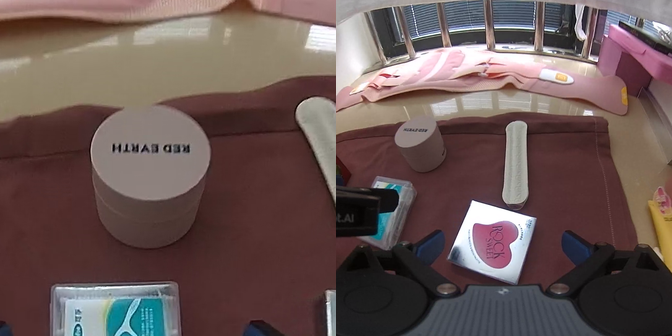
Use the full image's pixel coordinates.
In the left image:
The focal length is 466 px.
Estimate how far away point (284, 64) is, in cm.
30.9
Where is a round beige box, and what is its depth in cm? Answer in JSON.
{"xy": [149, 176], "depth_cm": 20.3}
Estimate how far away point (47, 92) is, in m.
0.295
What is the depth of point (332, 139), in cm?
25.7
